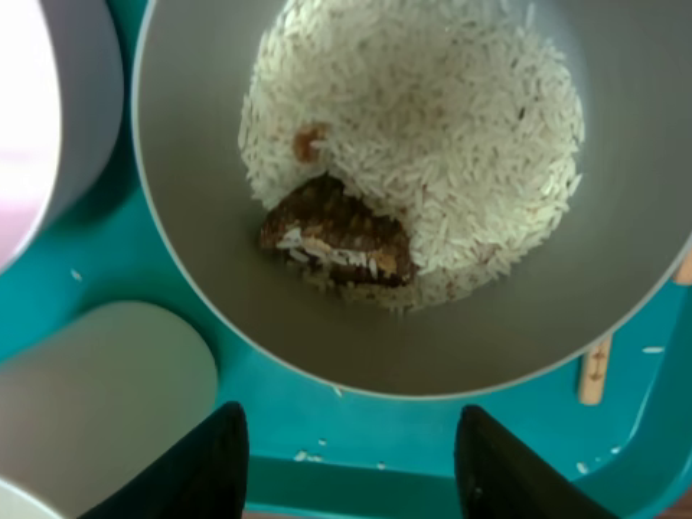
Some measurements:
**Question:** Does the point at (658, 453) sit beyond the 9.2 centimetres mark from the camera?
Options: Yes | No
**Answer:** Yes

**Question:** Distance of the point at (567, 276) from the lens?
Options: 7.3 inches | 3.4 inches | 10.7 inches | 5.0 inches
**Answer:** 5.0 inches

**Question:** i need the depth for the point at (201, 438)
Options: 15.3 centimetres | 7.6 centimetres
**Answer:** 7.6 centimetres

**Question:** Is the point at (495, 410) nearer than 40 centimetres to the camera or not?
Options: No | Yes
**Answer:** Yes

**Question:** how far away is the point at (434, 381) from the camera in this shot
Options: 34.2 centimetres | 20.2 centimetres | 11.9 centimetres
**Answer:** 11.9 centimetres

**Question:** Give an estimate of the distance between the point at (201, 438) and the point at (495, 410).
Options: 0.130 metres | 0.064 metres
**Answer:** 0.130 metres

